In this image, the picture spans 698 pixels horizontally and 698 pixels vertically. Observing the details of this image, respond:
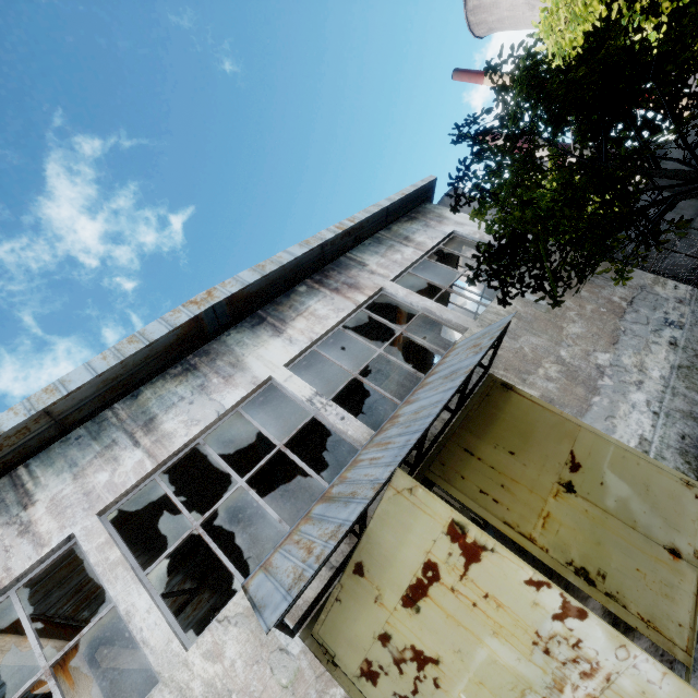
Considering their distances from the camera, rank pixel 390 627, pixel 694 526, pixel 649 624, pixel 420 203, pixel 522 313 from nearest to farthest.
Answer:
pixel 390 627 → pixel 649 624 → pixel 694 526 → pixel 522 313 → pixel 420 203

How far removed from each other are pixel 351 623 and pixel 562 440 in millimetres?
4802

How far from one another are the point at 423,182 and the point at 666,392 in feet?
31.8

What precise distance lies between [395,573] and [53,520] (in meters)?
5.55

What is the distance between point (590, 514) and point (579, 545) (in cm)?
59

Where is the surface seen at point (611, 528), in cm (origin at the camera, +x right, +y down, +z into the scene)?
(409, 280, 544)

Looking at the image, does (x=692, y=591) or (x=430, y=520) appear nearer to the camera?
(x=430, y=520)

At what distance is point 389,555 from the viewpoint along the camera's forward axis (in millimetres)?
3873

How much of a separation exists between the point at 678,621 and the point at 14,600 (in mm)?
9220

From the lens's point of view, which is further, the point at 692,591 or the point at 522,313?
the point at 522,313

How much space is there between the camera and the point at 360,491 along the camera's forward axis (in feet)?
15.3

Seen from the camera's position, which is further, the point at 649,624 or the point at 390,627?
the point at 649,624

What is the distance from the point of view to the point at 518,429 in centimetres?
663

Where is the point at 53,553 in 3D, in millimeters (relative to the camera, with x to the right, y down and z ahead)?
(-4570, 3168, 5406)

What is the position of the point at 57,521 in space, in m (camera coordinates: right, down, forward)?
(-4.68, 2.77, 5.60)

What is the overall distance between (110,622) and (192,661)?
30.0ft

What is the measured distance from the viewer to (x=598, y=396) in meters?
7.16

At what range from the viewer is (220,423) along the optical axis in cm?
698

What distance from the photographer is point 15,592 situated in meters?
5.09

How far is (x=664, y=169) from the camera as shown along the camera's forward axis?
23.6 feet

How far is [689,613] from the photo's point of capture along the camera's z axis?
4.71 m

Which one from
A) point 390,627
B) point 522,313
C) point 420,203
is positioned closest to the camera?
point 390,627

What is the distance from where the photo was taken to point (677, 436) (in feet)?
21.4
